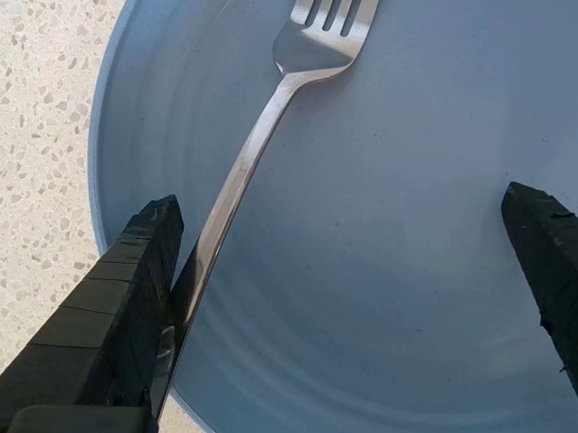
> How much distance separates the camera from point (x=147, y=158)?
About 12.5 centimeters.
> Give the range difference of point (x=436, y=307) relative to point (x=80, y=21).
About -2.4 centimeters.
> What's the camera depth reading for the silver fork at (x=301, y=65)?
About 12.8 centimeters.
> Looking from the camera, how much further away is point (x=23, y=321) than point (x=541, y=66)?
About 2.9 centimeters.
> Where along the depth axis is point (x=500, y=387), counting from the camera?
About 11.9 centimeters.
